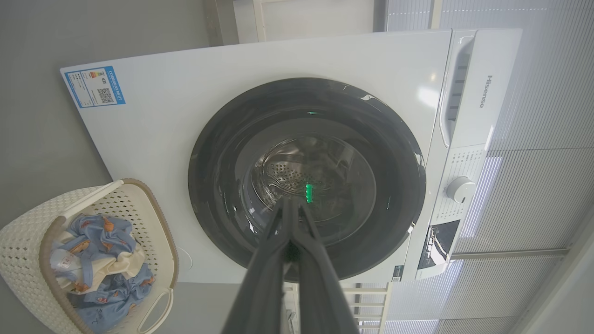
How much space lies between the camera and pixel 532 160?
125.5 centimetres

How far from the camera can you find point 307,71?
361 mm

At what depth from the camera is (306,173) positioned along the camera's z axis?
0.512 m

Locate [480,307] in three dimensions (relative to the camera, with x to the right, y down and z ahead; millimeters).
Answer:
(1526, 1172, 1867)

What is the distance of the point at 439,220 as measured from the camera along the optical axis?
49.3 cm

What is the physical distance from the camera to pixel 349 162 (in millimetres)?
471

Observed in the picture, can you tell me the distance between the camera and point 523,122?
1.142 metres

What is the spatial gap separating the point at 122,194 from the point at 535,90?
66.12 inches

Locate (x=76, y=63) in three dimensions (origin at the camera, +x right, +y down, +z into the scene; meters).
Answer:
(-0.440, -0.207, 0.430)

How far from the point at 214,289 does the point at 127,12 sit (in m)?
1.016

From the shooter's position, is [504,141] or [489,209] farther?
[489,209]

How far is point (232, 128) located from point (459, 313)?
2518 mm

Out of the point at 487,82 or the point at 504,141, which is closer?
the point at 487,82

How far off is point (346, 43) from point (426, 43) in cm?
11.9

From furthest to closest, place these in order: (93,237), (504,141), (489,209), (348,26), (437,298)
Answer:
1. (437,298)
2. (489,209)
3. (504,141)
4. (348,26)
5. (93,237)

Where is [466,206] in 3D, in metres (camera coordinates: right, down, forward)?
(0.356, 0.082, 0.477)

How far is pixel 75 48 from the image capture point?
1.396 ft

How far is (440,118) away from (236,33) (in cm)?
88.5

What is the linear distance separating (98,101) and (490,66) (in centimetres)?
67.3

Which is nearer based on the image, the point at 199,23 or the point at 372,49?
the point at 372,49

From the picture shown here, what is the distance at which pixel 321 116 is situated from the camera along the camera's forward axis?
38.6 centimetres

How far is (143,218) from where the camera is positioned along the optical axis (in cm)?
48.8

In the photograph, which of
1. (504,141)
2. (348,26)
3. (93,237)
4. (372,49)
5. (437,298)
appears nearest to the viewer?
(372,49)
